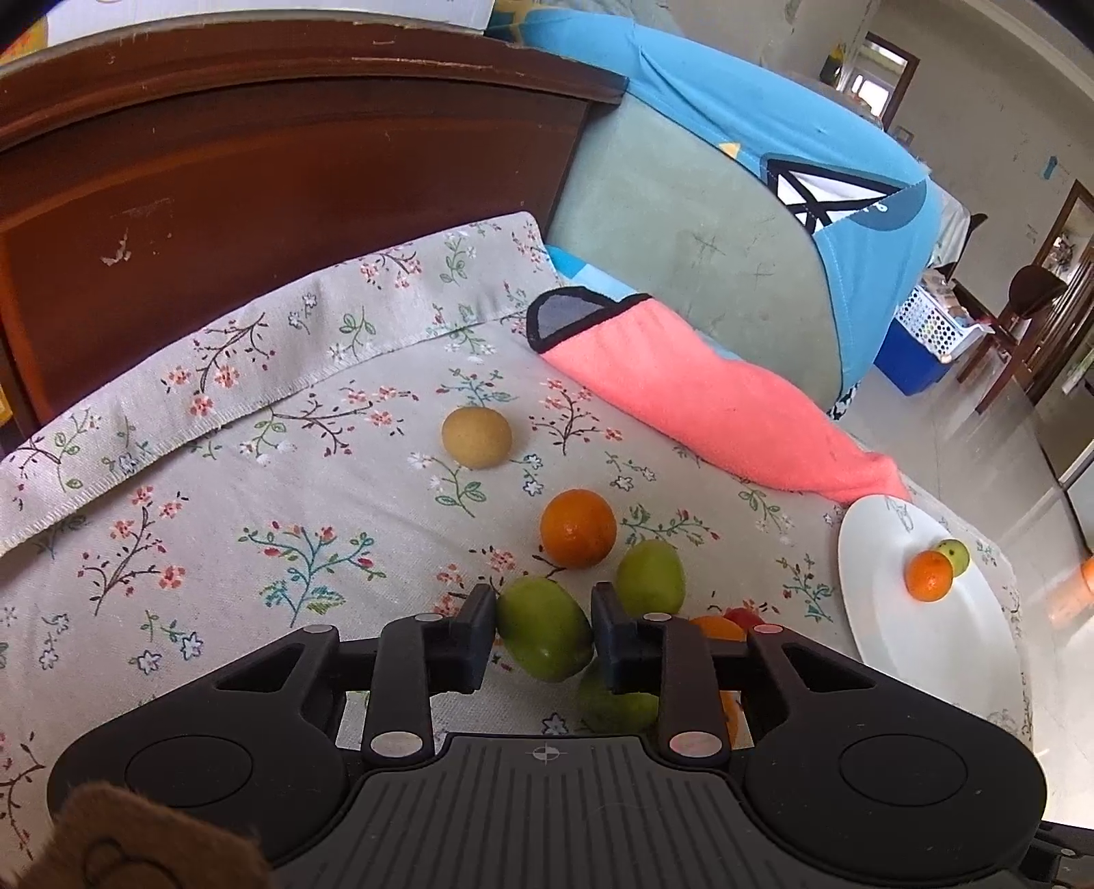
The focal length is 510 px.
In the image, is the brown fruit @ (x=477, y=438) up or down from the green fruit @ (x=544, y=640)? Format: JSON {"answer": "up"}
As seen in the frame, should the green fruit @ (x=544, y=640) be carried up or down to reach the dark wooden headboard @ (x=274, y=171)? Format: JSON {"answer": "up"}
With the dark wooden headboard @ (x=274, y=171) as the goal, is the required motion of the plate @ (x=883, y=630) to the left or to the right in the image? Format: JSON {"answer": "left"}
When the green fruit @ (x=544, y=640) is moved over to the brown fruit @ (x=477, y=438), does it end up farther from the camera or closer to it? Format: JSON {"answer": "farther"}
Which horizontal direction does the green fruit @ (x=544, y=640) take toward the plate @ (x=883, y=630) in this image, right or left? Format: JSON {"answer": "right"}
